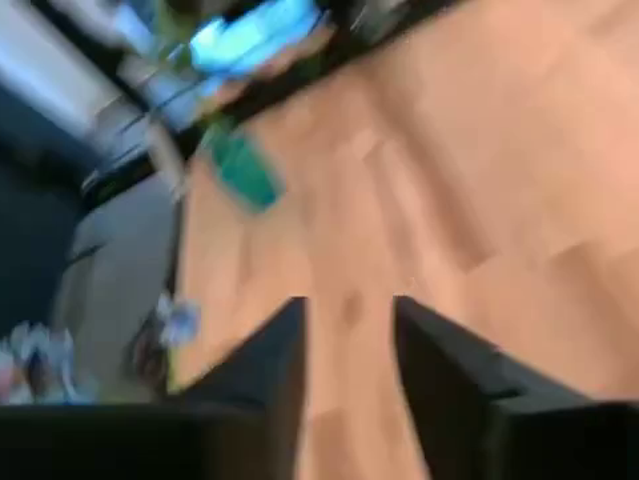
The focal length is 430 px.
the spot at (329, 406) depth:
42.4 centimetres.
less depth (the spot at (43, 411) vs the spot at (494, 100)):
The spot at (43, 411).
the spot at (365, 430) z-depth:
39.5 centimetres.
measured depth of the spot at (388, 352):
42.5 centimetres.
Distance (the spot at (329, 406), the spot at (200, 226)):
38.1 centimetres.
the spot at (200, 226) camera range:
68.9 centimetres.
